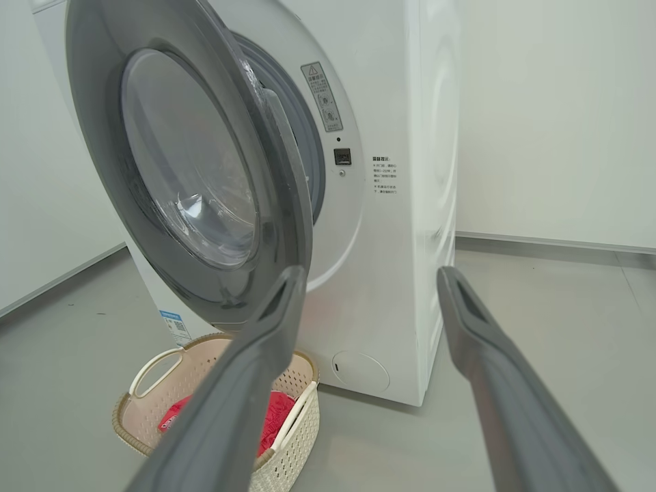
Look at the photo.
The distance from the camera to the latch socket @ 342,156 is 0.443 m.
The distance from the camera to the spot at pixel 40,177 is 1.066 m.
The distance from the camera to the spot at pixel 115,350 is 0.901 m.
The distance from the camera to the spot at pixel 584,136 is 0.786 m.
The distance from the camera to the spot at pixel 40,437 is 0.670 m.
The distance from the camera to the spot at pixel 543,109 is 0.802 m.
